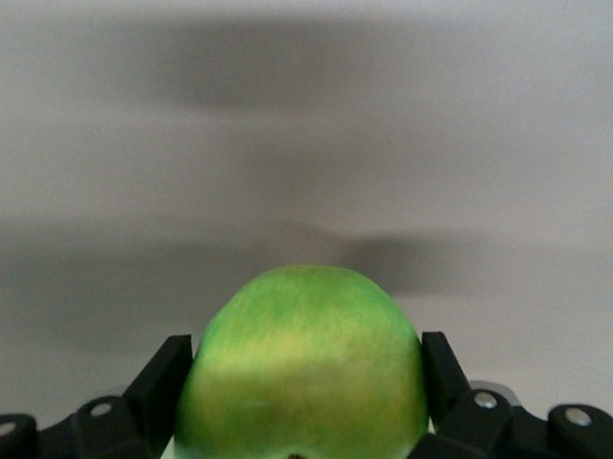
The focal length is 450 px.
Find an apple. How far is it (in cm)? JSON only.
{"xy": [306, 371], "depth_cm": 11.8}
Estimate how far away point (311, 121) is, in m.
0.176
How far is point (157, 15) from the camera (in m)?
0.161
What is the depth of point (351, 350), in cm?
12.4
